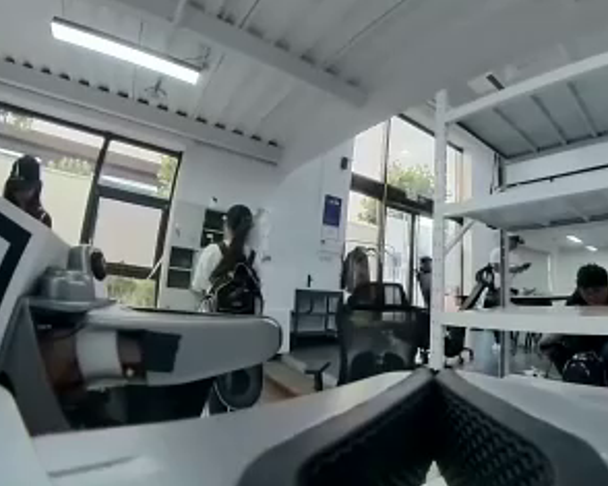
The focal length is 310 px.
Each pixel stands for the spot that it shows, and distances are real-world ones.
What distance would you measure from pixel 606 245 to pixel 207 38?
7.262 meters

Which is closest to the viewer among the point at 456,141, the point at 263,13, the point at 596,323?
the point at 596,323

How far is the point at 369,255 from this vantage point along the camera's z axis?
5028 mm

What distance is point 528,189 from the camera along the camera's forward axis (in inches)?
30.82

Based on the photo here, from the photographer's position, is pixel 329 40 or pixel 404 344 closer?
pixel 404 344

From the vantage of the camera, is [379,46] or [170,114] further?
[170,114]

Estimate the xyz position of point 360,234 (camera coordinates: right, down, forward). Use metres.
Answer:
(0.879, -0.128, 4.972)

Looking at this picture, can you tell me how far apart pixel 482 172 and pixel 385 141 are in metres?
2.459

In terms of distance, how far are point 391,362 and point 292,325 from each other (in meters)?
2.704

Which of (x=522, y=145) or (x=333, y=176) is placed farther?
(x=333, y=176)

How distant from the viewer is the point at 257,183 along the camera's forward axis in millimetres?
4268

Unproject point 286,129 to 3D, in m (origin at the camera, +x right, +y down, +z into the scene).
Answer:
(-0.253, -1.333, 3.747)

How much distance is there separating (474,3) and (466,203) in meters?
1.439

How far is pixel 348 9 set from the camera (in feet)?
5.809

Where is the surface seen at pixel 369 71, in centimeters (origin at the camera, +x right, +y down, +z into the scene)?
(45.2, -140.5, 235.1)

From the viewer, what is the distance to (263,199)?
428.1 cm

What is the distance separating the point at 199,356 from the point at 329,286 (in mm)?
4509

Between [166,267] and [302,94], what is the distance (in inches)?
87.32

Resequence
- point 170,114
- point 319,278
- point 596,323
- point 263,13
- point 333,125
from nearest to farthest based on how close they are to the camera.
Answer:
point 596,323 < point 263,13 < point 333,125 < point 170,114 < point 319,278

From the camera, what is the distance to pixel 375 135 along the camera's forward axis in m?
5.179

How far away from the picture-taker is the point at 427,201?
5.570 m

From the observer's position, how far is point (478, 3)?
1389 mm

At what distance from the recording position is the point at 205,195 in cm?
402.1
